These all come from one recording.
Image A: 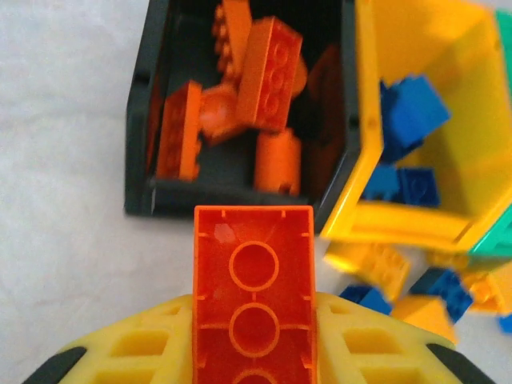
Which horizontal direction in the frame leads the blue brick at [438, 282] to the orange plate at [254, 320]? left
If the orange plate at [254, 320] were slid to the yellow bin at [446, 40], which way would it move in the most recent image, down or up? up
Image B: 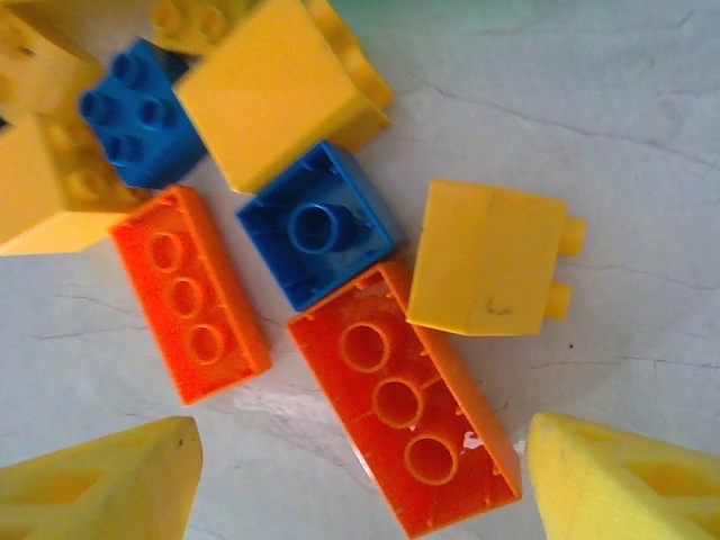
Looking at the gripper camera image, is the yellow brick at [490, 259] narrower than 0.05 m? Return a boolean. true
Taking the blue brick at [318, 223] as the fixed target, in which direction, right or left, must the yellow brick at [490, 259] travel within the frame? left
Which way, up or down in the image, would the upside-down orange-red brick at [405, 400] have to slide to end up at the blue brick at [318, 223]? up
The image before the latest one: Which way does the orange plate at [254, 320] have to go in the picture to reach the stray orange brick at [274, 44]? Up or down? up
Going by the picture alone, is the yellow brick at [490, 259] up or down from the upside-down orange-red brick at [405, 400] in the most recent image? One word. up
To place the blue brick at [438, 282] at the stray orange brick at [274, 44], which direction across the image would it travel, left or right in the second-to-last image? left
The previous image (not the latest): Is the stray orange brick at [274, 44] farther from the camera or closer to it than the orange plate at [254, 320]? farther
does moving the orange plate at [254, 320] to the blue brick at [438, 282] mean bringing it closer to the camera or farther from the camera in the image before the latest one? farther
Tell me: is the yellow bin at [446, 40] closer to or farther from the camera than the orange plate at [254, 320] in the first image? farther
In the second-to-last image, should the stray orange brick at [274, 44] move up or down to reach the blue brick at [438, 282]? down
